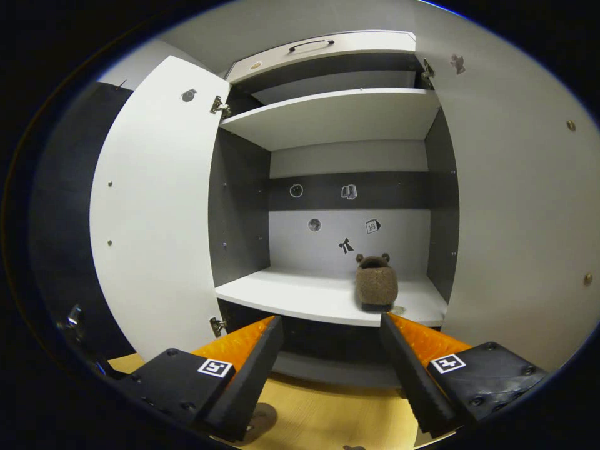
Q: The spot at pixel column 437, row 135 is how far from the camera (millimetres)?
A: around 326 millimetres
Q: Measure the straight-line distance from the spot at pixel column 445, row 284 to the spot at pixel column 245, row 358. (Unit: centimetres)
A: around 38.1 centimetres
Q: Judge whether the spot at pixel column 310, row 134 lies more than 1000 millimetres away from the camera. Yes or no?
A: no
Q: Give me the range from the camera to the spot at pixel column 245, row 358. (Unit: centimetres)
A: around 8.3 centimetres
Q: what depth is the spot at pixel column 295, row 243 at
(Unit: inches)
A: around 24.2 inches
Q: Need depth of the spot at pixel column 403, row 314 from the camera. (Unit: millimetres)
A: around 268 millimetres
